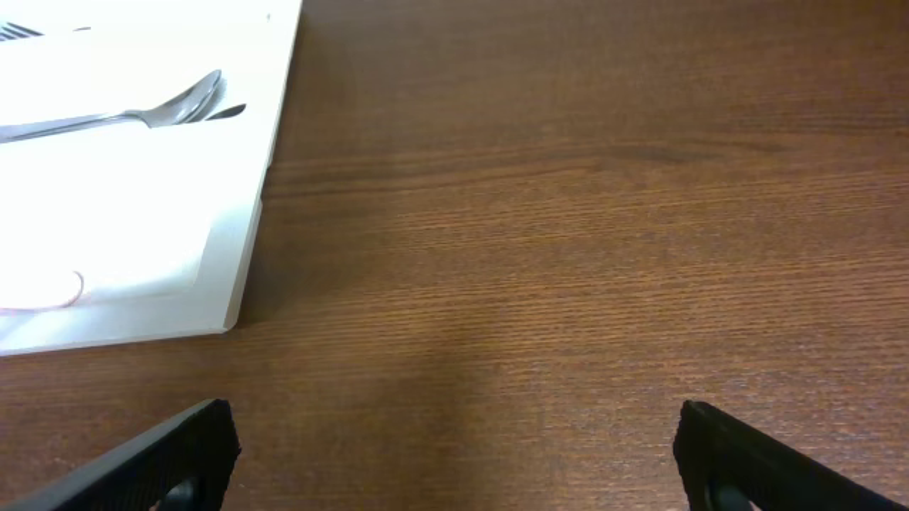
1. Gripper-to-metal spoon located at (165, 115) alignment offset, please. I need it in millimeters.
Shift it 188 millimeters to the left and 29 millimeters up.
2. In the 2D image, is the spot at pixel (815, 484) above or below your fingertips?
In the 2D image, the spot at pixel (815, 484) is below the fingertips.
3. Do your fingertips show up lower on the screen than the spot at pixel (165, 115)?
Yes.
